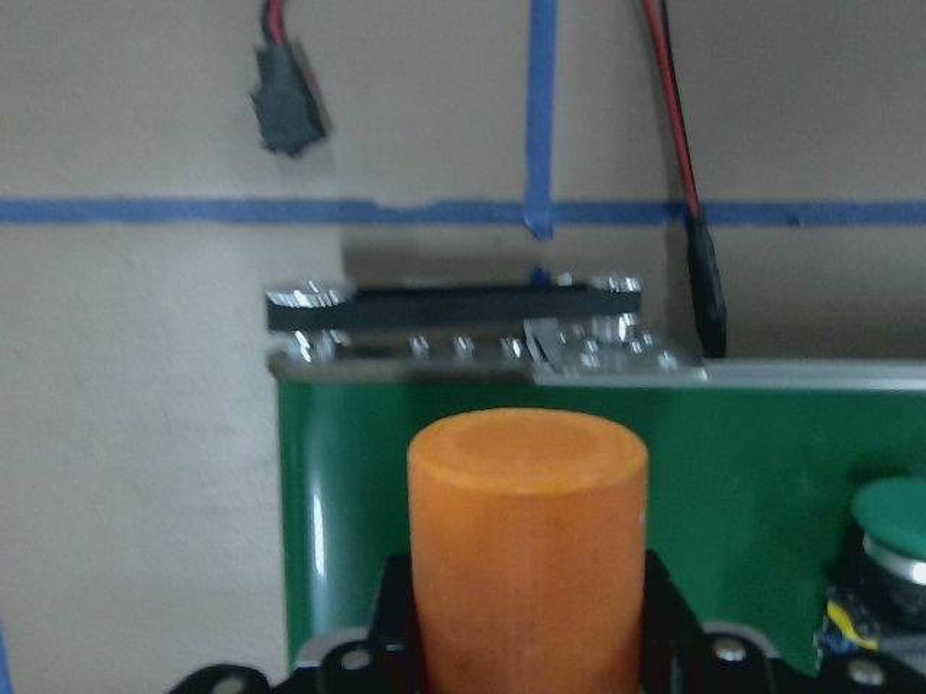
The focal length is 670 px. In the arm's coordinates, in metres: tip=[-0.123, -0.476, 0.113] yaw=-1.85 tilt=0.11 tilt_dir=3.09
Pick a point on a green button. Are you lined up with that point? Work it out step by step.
Green button: at (889, 506)
Going straight down, the gripper lands at: (490, 419)
Error right in the picture ≈ 0.120 m
Error up in the picture ≈ -0.005 m
Picture right, in the arm's axes = (cos(yaw), sin(yaw)) = (cos(-1.85), sin(-1.85)) = (-0.276, -0.961)
Picture up, in the arm's axes = (-sin(yaw), cos(yaw)) = (0.961, -0.276)
Move = error right * picture right + error up * picture up = 0.120 * (-0.276, -0.961) + (-0.005) * (0.961, -0.276) = (-0.038, -0.114) m
Target = tip + move = (-0.123, -0.476) + (-0.038, -0.114) = (-0.161, -0.590) m
Distance to move = sqrt((-0.038)^2 + (-0.114)^2) = 0.120 m
Lined up (within 0.02 m)? 0.120 >= 0.02, so no
